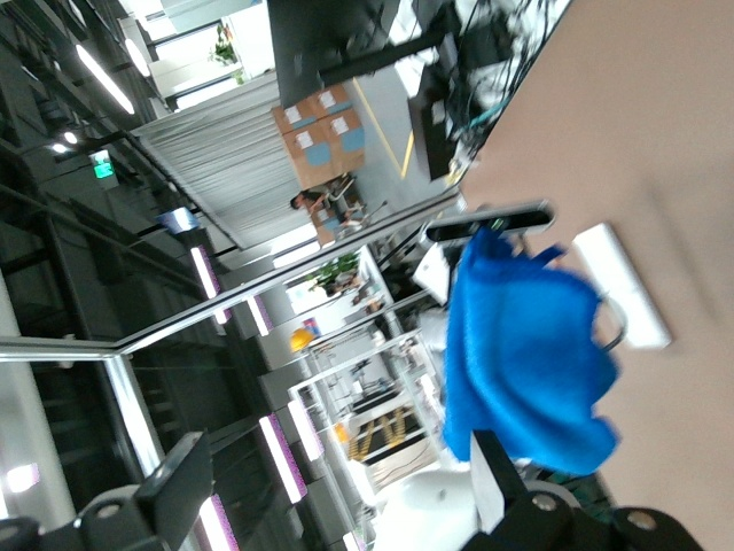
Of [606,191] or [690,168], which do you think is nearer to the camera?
[690,168]

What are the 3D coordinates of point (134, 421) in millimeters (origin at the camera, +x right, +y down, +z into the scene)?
(-665, 408, 1245)

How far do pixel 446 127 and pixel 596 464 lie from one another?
107.8cm

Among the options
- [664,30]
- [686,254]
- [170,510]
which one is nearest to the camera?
[170,510]

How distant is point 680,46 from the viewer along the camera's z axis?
0.541 metres

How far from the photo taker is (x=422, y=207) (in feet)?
4.540

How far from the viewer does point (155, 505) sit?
11.3 centimetres

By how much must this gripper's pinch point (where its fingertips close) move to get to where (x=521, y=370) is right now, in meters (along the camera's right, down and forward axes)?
(0.091, -0.011, 0.070)

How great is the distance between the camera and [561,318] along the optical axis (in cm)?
23.8

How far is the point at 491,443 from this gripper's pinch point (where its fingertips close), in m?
0.057

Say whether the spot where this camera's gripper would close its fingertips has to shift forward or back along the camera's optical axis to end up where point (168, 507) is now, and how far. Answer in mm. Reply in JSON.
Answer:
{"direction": "back", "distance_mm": 47}

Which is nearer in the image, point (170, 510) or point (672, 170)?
point (170, 510)

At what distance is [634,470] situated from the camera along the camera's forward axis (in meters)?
1.107

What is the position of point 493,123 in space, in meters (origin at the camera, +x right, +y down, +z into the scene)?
(0.288, -0.358, 1.029)

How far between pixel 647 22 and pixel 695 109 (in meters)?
0.129

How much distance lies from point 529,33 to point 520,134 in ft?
0.711

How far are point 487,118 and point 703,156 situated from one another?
20.72 inches

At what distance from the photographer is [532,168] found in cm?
96.3

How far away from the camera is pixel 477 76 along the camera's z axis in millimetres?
999

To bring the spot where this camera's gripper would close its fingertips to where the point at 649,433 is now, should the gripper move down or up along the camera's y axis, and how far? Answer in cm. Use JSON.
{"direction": "down", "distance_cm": 28.3}

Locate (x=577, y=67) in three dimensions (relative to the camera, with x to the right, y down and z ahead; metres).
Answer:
(0.336, -0.340, 0.712)

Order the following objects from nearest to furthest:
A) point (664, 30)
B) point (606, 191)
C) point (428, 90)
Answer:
point (664, 30) → point (606, 191) → point (428, 90)

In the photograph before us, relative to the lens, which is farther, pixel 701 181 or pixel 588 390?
pixel 701 181

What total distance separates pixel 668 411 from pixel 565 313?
83.5cm

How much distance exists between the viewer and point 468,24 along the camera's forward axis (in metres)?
0.935

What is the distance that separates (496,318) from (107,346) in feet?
4.096

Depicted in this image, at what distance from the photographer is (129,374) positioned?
1267mm
